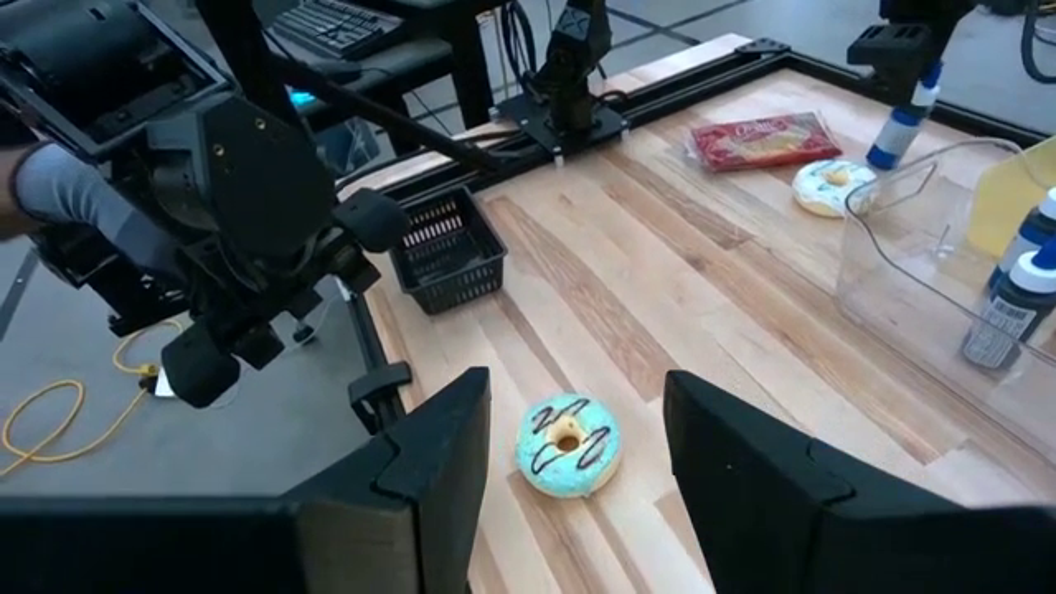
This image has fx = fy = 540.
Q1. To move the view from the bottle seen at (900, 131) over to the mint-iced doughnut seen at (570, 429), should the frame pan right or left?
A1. Left

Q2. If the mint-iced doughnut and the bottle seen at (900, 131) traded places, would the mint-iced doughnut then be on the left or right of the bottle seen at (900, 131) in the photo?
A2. Right

